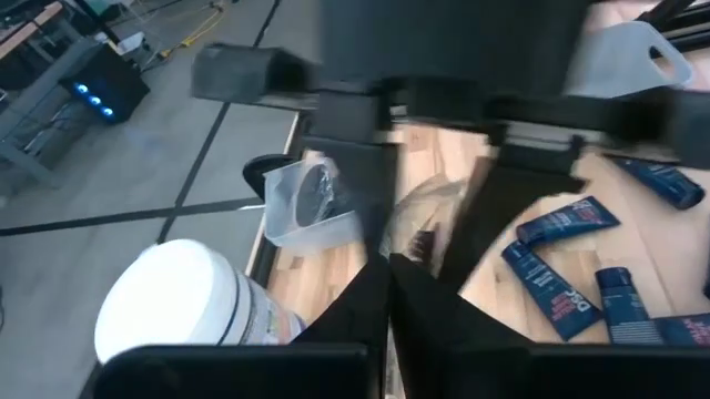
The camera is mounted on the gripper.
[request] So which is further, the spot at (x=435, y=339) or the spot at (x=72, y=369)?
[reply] The spot at (x=72, y=369), I'd say.
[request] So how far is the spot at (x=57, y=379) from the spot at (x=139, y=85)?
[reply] The distance is about 9.0 feet.
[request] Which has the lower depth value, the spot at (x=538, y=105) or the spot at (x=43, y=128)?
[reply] The spot at (x=538, y=105).
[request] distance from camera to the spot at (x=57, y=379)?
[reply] The depth is 5.6 feet.
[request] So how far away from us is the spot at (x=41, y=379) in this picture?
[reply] The spot at (x=41, y=379) sits about 5.7 feet away.
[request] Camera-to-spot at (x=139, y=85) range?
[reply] Roughly 11.4 feet.
